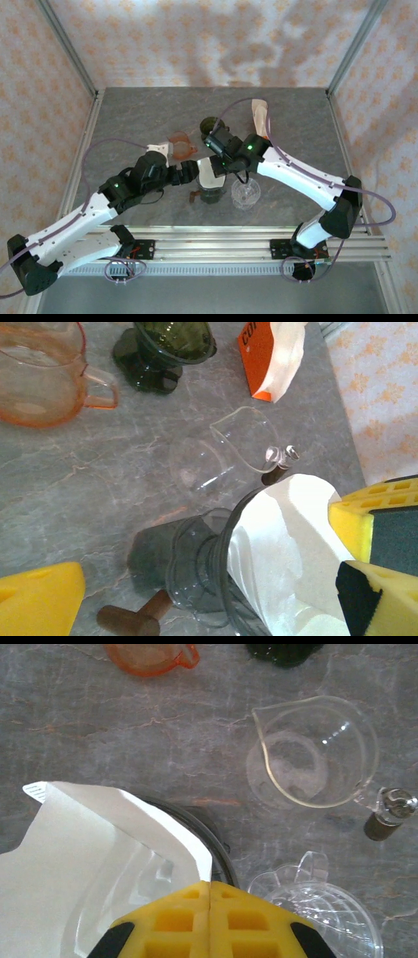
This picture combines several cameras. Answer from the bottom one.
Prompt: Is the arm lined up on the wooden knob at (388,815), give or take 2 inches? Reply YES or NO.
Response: NO

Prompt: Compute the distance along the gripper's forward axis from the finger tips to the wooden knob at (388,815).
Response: Roughly 8.1 centimetres.

